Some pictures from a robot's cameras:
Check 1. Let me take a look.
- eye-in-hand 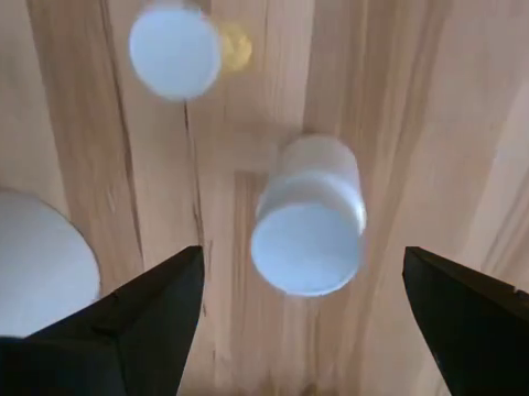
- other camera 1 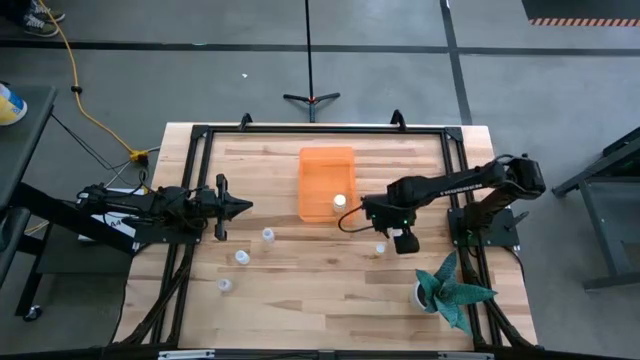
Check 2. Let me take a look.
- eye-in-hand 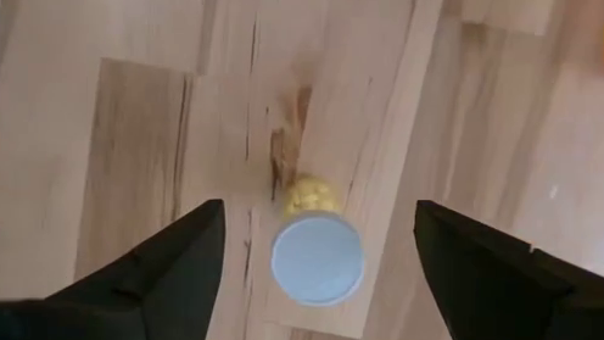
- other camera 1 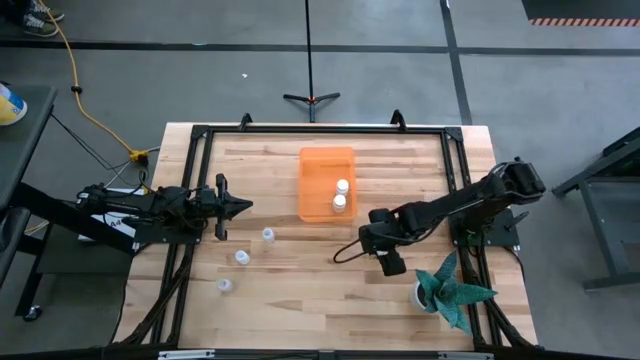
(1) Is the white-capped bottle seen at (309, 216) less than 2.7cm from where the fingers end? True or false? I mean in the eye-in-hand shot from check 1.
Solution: True
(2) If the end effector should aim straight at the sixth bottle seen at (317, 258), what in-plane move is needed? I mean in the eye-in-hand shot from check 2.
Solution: Left 0.2cm and down 1.1cm
